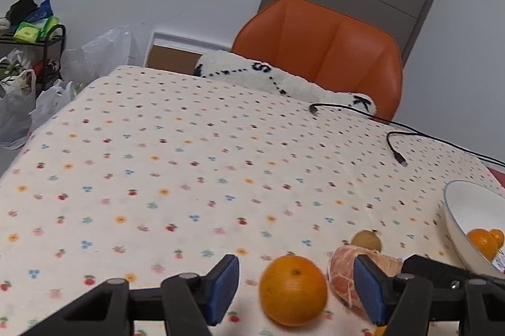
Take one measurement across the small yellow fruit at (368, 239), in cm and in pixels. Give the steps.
True size ~ 2.2 cm
Edges: (354, 236), (381, 243)
Apparent size = sqrt((381 - 354)**2 + (243 - 236)**2) = 28 px
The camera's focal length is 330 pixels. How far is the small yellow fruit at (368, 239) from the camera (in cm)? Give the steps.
Distance from the camera = focal length * true size / apparent size = 330 * 2.2 / 28 = 25.9 cm
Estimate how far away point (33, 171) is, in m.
0.20
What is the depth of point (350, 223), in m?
0.30
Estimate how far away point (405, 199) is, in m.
0.37
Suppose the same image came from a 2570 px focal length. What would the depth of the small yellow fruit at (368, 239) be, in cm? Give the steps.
Distance from the camera = focal length * true size / apparent size = 2570 * 2.2 / 28 = 201.9 cm
